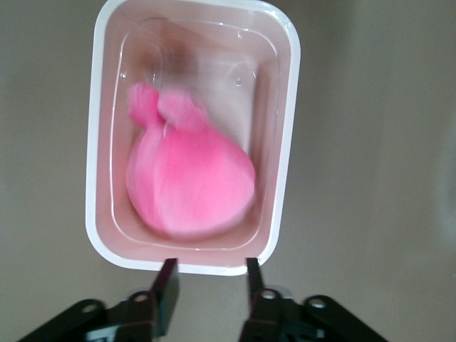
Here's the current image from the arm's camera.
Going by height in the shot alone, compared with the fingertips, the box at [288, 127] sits higher.
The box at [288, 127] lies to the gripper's right.
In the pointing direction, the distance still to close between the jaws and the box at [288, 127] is 18 cm.
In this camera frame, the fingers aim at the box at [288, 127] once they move up.
